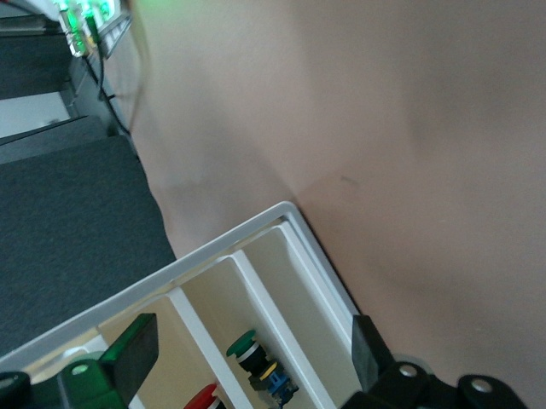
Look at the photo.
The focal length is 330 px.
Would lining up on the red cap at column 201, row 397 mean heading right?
No
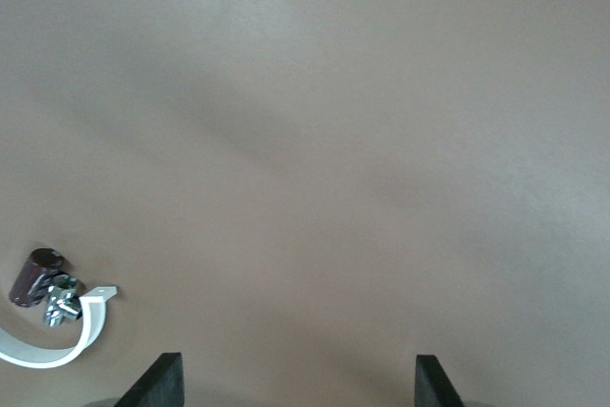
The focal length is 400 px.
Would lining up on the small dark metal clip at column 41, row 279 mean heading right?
No
